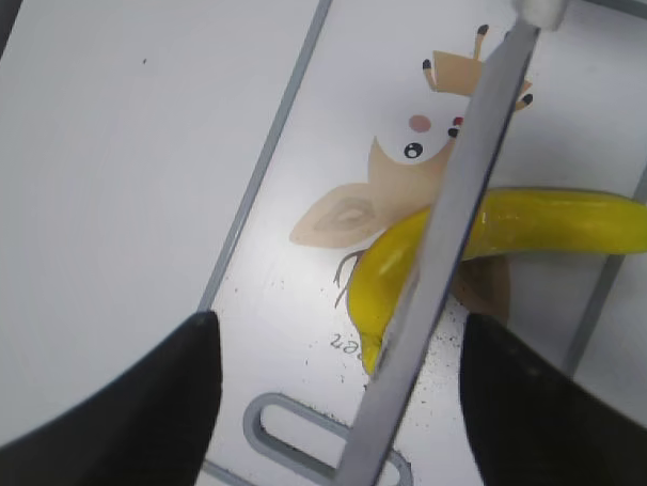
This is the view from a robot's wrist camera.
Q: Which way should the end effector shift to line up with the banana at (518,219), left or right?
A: Right, I think.
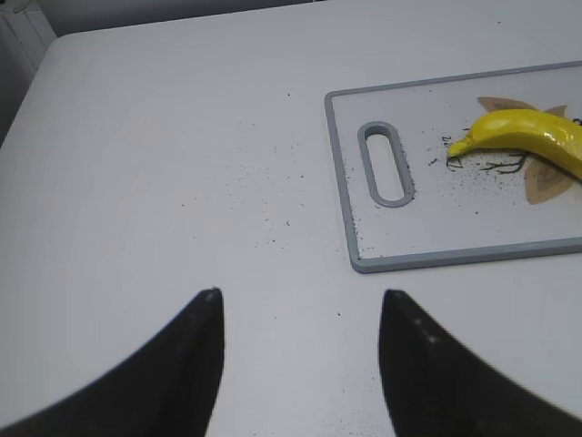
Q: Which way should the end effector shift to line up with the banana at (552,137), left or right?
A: Right, I think.
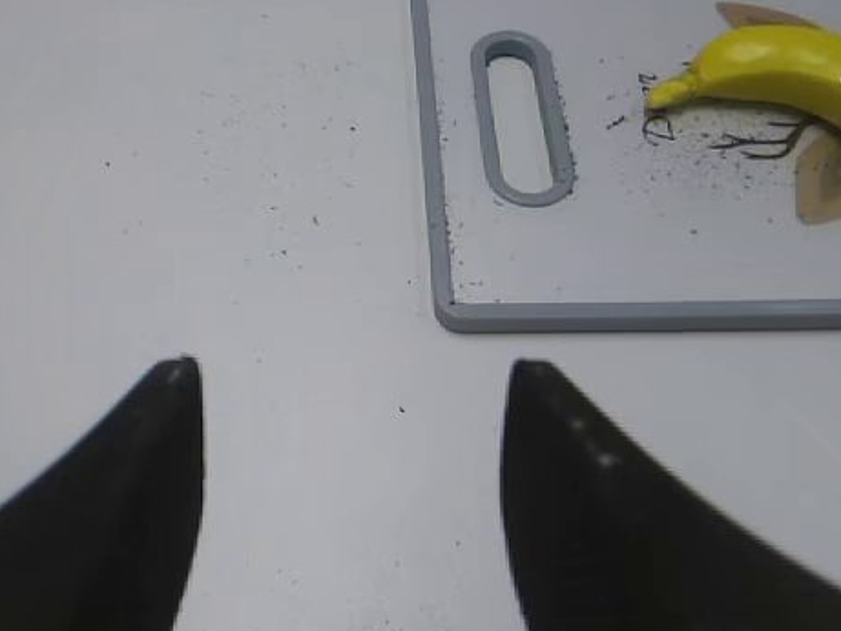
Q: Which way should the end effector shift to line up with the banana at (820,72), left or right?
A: Right, I think.
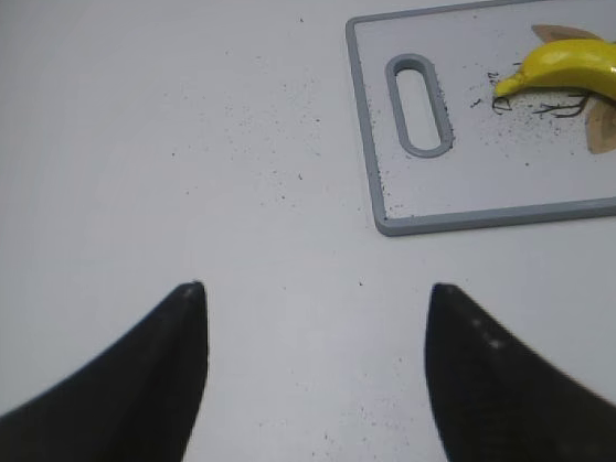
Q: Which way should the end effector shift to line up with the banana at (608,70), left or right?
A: Right, I think.
